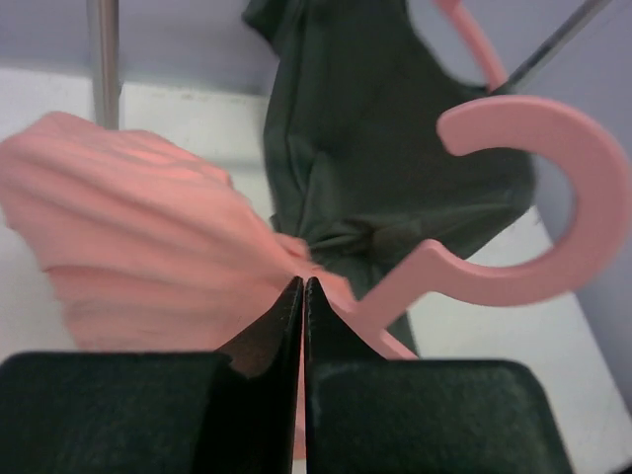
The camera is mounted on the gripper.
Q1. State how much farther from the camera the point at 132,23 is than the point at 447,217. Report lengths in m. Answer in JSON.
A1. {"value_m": 0.085}

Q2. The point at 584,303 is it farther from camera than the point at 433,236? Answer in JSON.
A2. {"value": true}

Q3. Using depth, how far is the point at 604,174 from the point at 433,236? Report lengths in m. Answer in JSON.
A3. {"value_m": 0.338}

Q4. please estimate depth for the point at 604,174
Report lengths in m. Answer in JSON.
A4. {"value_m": 0.115}

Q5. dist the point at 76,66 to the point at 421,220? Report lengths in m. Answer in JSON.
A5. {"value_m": 0.522}

